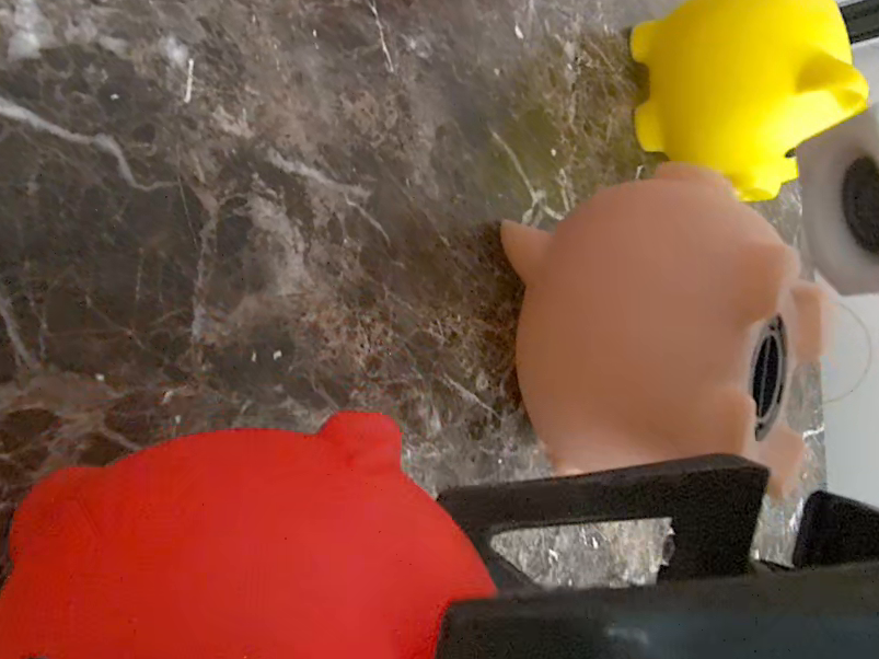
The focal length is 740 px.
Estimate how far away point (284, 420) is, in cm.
22.6
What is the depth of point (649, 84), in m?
0.437
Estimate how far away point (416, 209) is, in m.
0.283
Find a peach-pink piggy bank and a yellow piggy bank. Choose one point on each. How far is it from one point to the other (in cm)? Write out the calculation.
Peach-pink piggy bank: at (638, 332), depth ≈ 26.0 cm
Yellow piggy bank: at (742, 78), depth ≈ 39.0 cm
Difference in the image plane ≈ 16.0 cm
Depth difference = 39.0 − 26.0 = 13.0 cm
Straight-line distance = √(difference in the image plane² + depth difference²) = √(16.0² + 13.0²) = 20.6 cm
